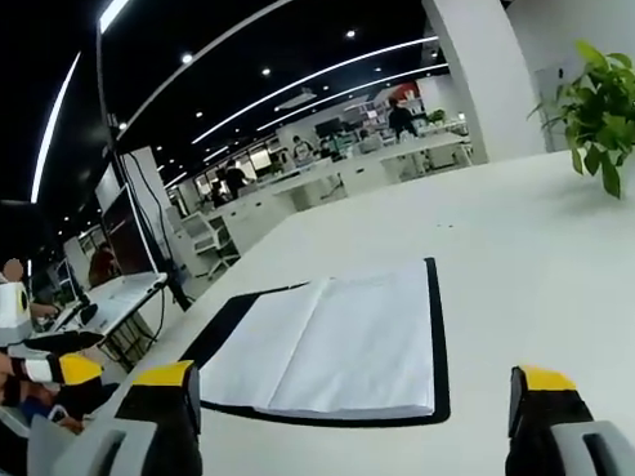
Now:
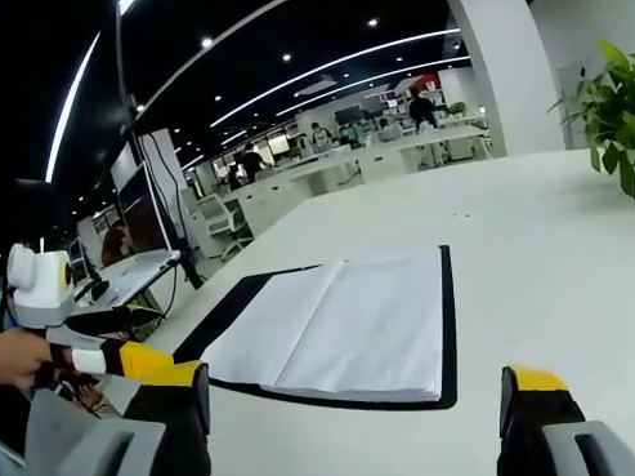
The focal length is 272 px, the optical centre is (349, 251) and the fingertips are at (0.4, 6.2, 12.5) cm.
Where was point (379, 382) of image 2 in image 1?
[371, 400]
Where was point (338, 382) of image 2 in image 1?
[331, 402]
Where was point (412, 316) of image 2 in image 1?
[401, 332]
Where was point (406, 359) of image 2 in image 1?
[397, 375]
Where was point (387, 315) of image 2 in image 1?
[376, 332]
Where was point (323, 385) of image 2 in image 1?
[317, 405]
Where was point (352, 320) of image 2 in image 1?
[341, 338]
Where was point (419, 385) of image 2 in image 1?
[411, 401]
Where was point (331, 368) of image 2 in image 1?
[323, 388]
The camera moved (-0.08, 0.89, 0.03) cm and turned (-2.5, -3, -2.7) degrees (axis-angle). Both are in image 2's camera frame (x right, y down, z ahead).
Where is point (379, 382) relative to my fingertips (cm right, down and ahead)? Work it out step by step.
In image 1: (371, 400)
Lens distortion: too large to triangulate
Depth by eye ≈ 24.6 cm
Right of the camera ≈ 2.9 cm
Down from the camera ≈ 12.9 cm
From the fingertips = (right, down, depth) - fingertips = (2.9, 12.9, 24.6) - (0.4, 6.2, 12.5) = (2.5, 6.7, 12.1) cm
Would closing now pinch that exact spot? no
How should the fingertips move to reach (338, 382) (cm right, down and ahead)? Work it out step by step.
In image 1: (331, 402)
Lens distortion: too large to triangulate
Depth by eye ≈ 26.4 cm
Right of the camera ≈ -1.2 cm
Down from the camera ≈ 13.8 cm
From the fingertips = (right, down, depth) - fingertips = (-1.2, 13.8, 26.4) - (0.4, 6.2, 12.5) = (-1.6, 7.6, 13.9) cm
Would closing now pinch that exact spot? no
